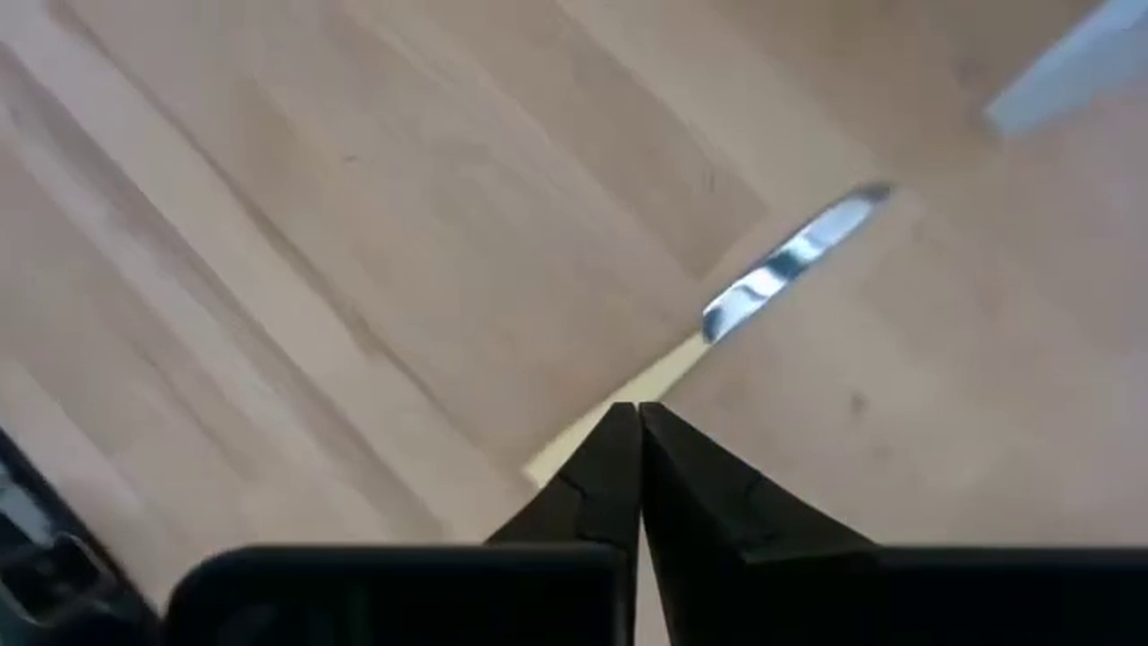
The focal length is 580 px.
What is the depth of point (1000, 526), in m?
0.260
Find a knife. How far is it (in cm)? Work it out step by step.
Pixel: (743, 298)
Opposite edges: (533, 479), (879, 183)
Size in the image = √((879 − 533)² + (479 − 183)²) = 455 px
True size ≈ 21.9 cm
Distance from the camera = focal length × true size ÷ size in the image = 580 × 21.9 ÷ 455 = 27.9 cm
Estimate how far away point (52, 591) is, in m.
0.323
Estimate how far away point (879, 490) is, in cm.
26.9
